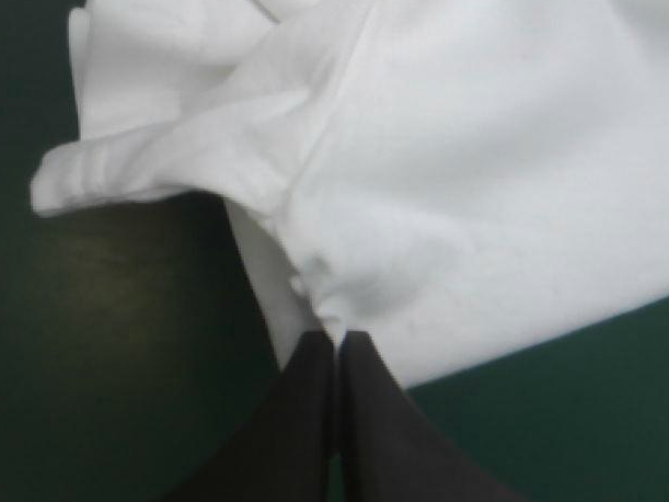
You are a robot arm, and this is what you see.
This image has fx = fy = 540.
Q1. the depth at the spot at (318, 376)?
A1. Close to 0.095 meters.

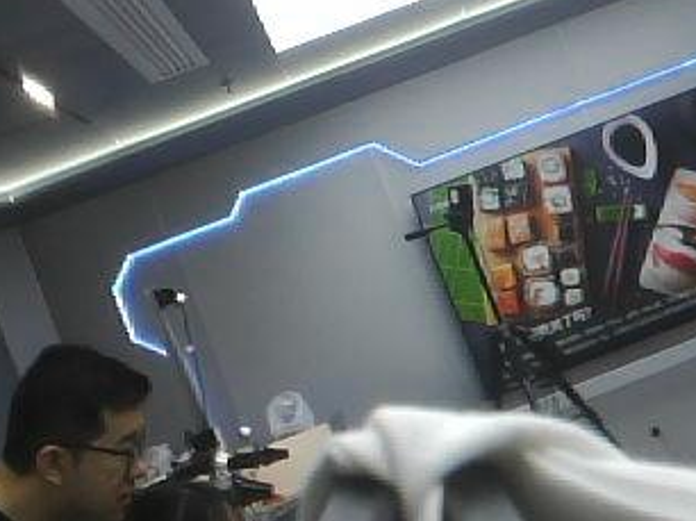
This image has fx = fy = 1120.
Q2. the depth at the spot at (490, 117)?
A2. Close to 4.186 meters.

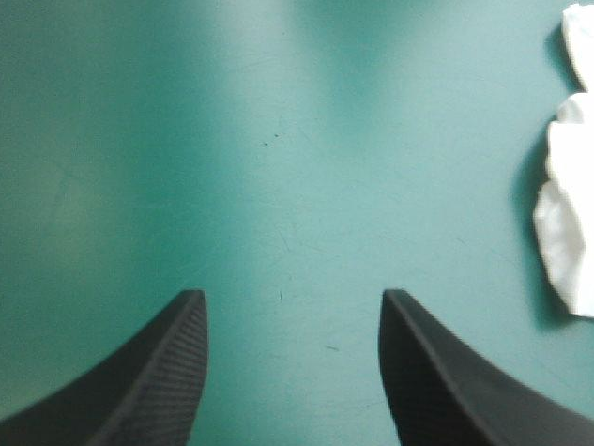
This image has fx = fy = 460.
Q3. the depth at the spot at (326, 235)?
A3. Close to 0.352 meters.

